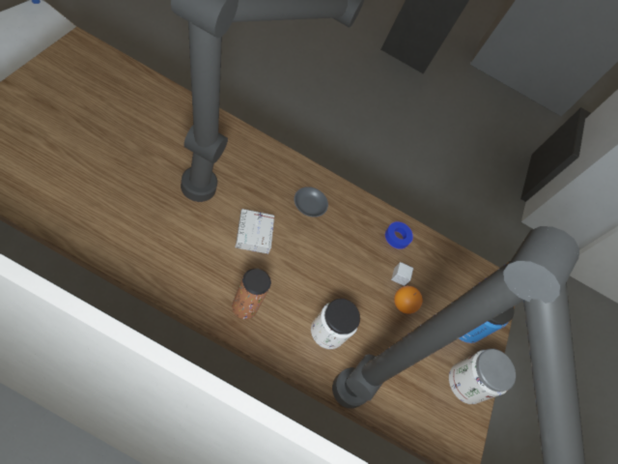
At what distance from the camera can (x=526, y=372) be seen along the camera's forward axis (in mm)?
2109

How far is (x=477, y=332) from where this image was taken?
1061 millimetres

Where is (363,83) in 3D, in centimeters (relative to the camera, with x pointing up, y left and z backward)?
(81.3, -29.9, -273.1)

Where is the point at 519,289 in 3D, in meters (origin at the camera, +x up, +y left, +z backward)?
(-0.059, -0.217, -0.512)

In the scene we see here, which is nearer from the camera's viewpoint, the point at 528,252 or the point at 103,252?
the point at 528,252

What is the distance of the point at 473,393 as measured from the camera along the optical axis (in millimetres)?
996

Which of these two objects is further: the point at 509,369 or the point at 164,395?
the point at 509,369

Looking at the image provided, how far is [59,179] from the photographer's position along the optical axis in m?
1.036

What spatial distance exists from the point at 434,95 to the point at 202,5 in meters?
2.440

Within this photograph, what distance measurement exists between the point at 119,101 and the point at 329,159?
1.329 m

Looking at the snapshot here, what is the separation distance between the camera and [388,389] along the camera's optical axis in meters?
1.013

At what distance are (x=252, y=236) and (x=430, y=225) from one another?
1.470 meters

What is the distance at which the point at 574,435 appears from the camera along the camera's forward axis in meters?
0.527

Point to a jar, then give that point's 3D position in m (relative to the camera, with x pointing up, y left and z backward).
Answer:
(335,323), at (-0.173, -0.050, -0.943)

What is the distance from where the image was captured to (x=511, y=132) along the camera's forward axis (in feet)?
9.460

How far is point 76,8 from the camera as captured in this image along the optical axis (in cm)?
241.0

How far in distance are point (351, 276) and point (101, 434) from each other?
2.907ft

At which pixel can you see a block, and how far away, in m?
[402,274], 1.121 m
